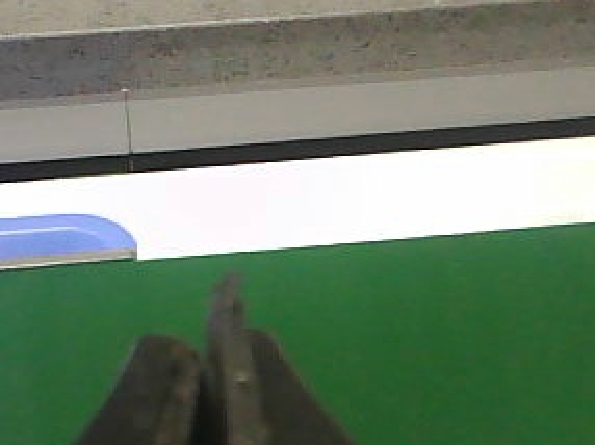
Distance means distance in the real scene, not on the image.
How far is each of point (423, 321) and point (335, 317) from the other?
0.107 ft

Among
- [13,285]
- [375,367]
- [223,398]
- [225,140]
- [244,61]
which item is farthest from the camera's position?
[225,140]

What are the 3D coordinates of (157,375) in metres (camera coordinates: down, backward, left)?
(0.015, -0.099, 0.014)

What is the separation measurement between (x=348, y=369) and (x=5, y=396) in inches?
4.82

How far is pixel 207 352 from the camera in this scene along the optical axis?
4.22 inches

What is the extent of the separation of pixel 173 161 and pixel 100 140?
4.5 cm

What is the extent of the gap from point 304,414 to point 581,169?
540 mm

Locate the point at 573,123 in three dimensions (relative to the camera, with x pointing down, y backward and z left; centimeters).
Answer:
(-6.0, -63.2, -16.4)

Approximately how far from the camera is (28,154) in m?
0.583

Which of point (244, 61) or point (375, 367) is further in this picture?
point (244, 61)

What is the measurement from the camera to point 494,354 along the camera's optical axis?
38.2 centimetres

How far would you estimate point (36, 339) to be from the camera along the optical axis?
382 millimetres

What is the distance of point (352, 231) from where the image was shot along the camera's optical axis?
554 millimetres

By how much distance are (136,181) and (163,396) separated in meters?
0.502

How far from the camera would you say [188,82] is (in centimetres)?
56.5

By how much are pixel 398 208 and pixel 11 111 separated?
22.2 cm

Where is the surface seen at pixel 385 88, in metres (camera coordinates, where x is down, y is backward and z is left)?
(-0.077, -0.591, -0.050)

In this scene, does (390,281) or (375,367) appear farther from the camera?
(390,281)

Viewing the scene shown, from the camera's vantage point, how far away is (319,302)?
40.2 cm

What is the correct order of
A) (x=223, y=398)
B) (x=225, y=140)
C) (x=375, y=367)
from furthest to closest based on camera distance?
(x=225, y=140)
(x=375, y=367)
(x=223, y=398)

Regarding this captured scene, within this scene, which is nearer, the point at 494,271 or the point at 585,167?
the point at 494,271

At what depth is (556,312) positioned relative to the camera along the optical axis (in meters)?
0.400

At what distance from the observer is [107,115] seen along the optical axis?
57.3 cm
